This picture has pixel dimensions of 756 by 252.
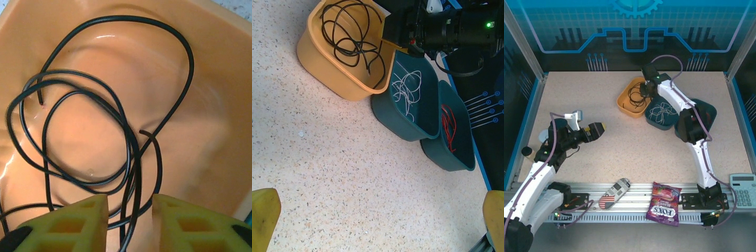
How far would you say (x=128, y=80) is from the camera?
0.166 meters

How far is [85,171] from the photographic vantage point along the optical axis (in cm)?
16.9

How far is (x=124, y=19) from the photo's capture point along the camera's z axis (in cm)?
13.5

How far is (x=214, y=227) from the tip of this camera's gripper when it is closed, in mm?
39

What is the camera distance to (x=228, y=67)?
0.119m

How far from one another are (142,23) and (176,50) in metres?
0.030

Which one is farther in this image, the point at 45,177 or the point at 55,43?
the point at 45,177

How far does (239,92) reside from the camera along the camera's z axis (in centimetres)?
12.2

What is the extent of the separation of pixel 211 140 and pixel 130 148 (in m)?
0.060

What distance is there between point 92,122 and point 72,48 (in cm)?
6.1

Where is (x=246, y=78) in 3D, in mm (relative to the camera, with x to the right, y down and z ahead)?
(65, -26, 109)

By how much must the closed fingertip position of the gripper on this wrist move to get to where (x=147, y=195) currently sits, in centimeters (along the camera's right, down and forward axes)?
(1.4, 1.8, 6.6)

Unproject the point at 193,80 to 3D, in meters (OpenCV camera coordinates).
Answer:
(0.050, -0.034, 0.153)

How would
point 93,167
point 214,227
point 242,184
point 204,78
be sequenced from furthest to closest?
point 93,167
point 204,78
point 242,184
point 214,227

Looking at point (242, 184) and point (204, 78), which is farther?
point (204, 78)

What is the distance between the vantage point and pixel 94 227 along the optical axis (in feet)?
0.211

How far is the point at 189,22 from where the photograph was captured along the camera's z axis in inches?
4.39

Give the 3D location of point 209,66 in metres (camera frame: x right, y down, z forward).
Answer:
(0.054, -0.039, 0.133)

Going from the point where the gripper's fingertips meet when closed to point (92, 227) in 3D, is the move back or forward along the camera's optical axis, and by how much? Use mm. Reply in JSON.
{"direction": "back", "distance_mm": 29}

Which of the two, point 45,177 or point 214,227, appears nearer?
point 214,227

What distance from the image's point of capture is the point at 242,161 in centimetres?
10.8

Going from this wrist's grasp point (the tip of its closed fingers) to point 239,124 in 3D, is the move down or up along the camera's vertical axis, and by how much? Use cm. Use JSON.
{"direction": "up", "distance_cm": 3.6}

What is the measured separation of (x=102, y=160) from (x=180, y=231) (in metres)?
0.112

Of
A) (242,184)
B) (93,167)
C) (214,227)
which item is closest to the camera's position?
(214,227)

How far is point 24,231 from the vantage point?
0.200 feet

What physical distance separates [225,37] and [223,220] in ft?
0.283

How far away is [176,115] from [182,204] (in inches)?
3.56
